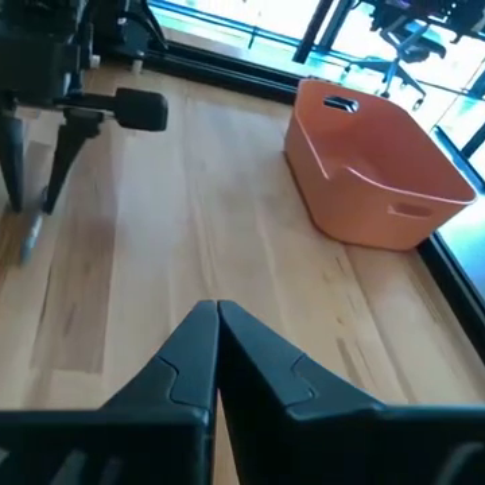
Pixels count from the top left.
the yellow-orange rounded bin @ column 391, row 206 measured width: 21 cm
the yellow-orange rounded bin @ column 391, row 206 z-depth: 39 cm
